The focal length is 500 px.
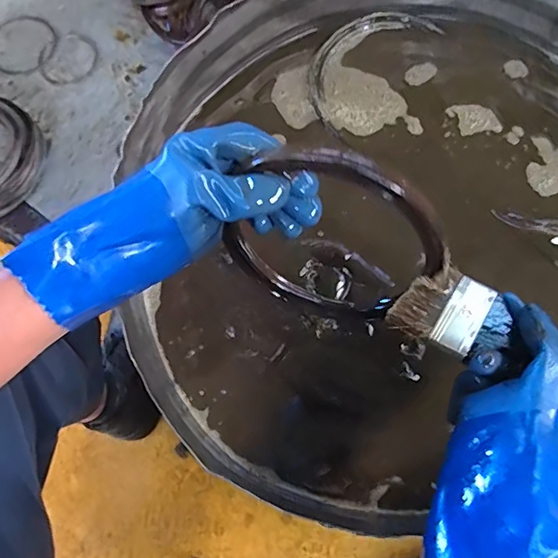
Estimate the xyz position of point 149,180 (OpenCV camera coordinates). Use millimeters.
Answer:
(-88, -66, 353)

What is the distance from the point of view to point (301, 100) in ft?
1.885

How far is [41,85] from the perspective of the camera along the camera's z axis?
93.4 centimetres

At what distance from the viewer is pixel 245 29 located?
1.801 ft

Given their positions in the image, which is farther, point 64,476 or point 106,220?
point 64,476

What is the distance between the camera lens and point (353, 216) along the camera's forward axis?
53.7 centimetres

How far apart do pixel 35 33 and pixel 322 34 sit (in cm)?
65.1

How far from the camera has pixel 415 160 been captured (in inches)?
21.57

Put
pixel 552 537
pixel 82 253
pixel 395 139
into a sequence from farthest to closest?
pixel 395 139 → pixel 82 253 → pixel 552 537

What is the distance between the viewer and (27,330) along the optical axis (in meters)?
0.343

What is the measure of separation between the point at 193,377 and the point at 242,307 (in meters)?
0.086

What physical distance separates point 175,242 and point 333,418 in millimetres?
254

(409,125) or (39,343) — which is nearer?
(39,343)

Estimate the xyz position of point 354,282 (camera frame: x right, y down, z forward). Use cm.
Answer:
(7.8, 0.6, 50.9)

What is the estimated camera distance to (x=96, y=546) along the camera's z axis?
739 millimetres

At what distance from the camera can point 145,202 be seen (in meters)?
0.351

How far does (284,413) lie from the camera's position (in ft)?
1.629

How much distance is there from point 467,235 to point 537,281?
8.6 centimetres

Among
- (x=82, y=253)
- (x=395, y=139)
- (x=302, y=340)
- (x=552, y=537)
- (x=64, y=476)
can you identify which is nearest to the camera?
(x=552, y=537)

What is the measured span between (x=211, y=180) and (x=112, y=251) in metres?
0.084

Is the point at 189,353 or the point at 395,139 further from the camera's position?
the point at 395,139

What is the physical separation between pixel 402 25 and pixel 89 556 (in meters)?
0.840

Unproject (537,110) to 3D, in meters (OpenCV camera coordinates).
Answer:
(0.287, -0.185, 0.554)
